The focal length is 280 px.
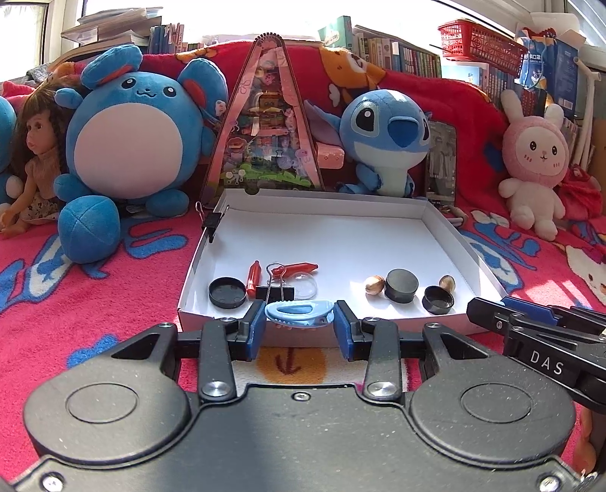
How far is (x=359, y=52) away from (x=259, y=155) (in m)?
0.311

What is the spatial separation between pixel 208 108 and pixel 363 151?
0.228 meters

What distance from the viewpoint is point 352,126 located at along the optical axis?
374mm

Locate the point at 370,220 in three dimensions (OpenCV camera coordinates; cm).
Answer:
(9.9, -2.4, 39.4)

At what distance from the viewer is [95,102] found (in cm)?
25.6

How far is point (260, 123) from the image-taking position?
358 mm

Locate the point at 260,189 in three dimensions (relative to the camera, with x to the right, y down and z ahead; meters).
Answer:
(-0.056, -0.067, 0.381)

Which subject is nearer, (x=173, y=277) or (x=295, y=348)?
(x=295, y=348)

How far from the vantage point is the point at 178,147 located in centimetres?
32.4

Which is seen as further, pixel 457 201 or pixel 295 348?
pixel 457 201

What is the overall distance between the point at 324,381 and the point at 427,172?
42.3 centimetres

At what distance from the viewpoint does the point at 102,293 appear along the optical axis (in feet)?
0.729

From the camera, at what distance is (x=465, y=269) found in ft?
0.991

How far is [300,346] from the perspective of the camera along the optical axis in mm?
209

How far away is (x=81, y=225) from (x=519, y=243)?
2.084 ft

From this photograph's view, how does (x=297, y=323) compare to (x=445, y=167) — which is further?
(x=445, y=167)

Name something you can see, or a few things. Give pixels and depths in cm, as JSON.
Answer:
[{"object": "binder clip", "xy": [274, 289], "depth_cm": 23.9}, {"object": "white box", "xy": [333, 223], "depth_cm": 38.0}, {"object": "red blanket", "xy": [113, 272], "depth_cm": 24.6}]

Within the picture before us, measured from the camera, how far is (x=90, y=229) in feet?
0.770
